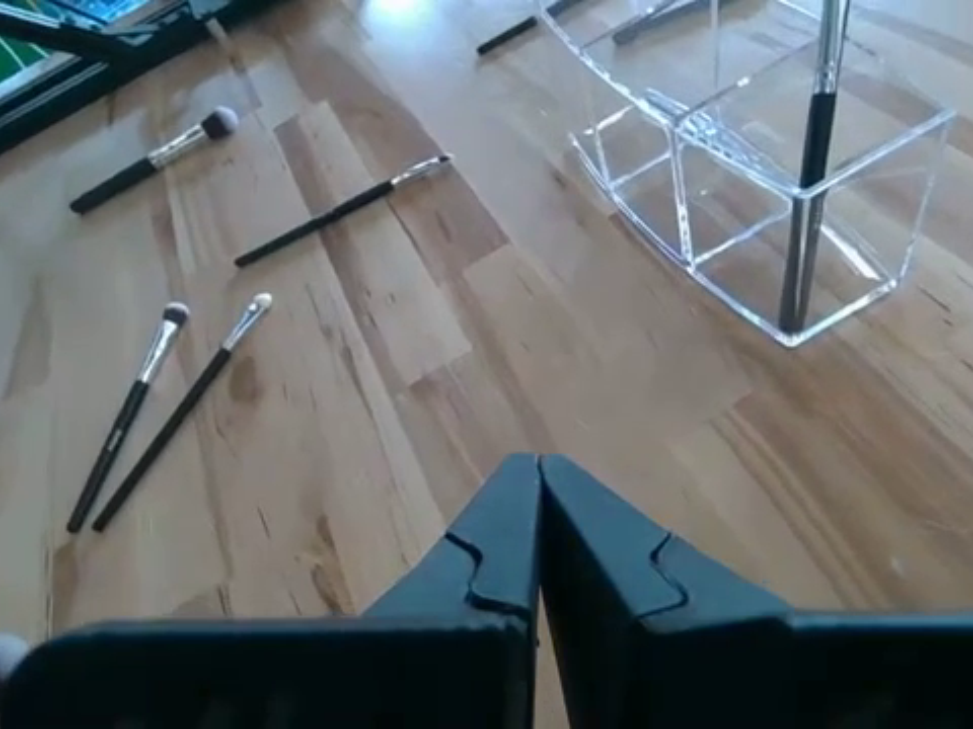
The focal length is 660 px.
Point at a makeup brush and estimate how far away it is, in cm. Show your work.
Position in the image: (219, 122)
Edge pixels: (77, 214), (234, 114)
Size in pixels = √((234 − 77)² + (214 − 114)²) = 186 px
True size ≈ 14.1 cm
Depth = focal length × true size ÷ size in pixels = 660 × 14.1 ÷ 186 = 50.0 cm
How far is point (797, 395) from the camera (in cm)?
24.2
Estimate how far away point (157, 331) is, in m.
0.38
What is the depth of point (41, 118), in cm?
60.9
